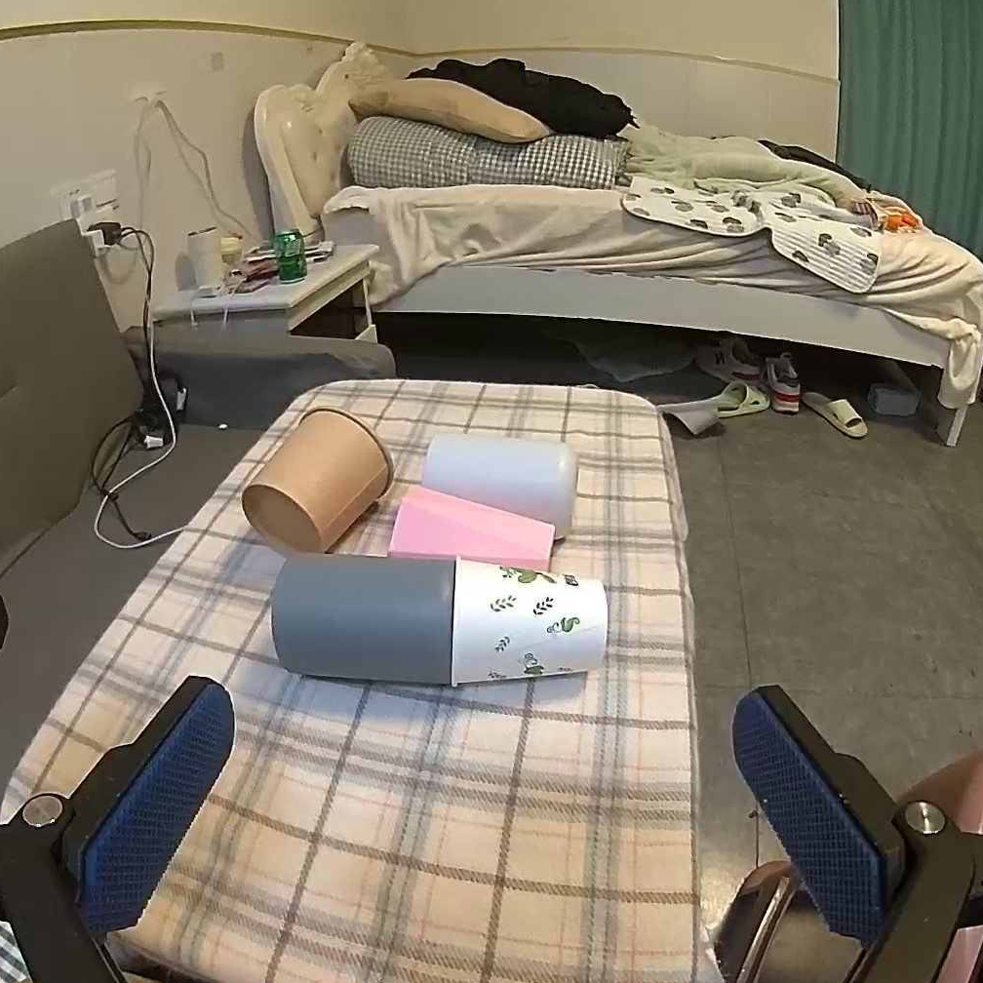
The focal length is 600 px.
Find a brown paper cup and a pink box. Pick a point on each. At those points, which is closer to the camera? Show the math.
Brown paper cup: at (332, 469), depth ≈ 41.0 cm
Pink box: at (435, 522), depth ≈ 36.5 cm
Compare the depths: 36.5 < 41.0
Closer: pink box
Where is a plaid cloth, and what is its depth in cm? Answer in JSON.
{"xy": [391, 152], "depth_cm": 158.5}
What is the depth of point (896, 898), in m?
0.051
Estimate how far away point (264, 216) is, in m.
1.564
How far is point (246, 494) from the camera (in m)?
0.405
